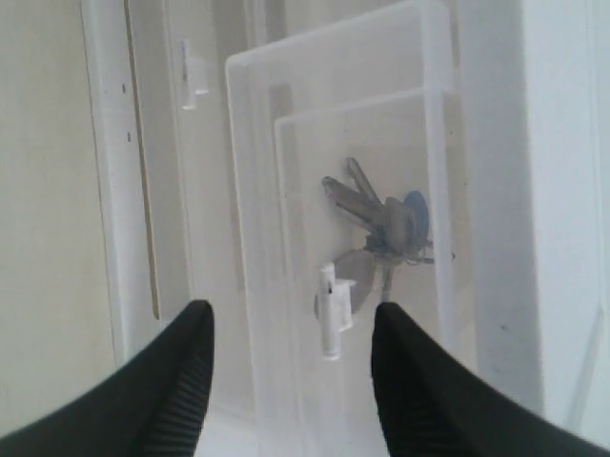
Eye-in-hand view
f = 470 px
Pixel (x=75, y=342) or pixel (x=542, y=429), farther from camera? Answer: My answer is pixel (x=75, y=342).
Pixel (x=457, y=399) is how far from the camera, in cm? Answer: About 7.6cm.
Range to pixel (x=63, y=128), in cm? Answer: I'd say 25.9cm.
What depth does the camera see pixel (x=181, y=345) at, in cm? Answer: It's 9.1cm away.
Distance of pixel (x=503, y=237) from the lens, in cm? Answer: Its depth is about 13.3cm.
Report the point-to-point distance between pixel (x=503, y=237) and pixel (x=542, y=429). I need it in cm. Answer: About 7.3cm apart.
How far does pixel (x=75, y=342) sit from pixel (x=63, y=128), in cm? Answer: It's about 11.8cm.
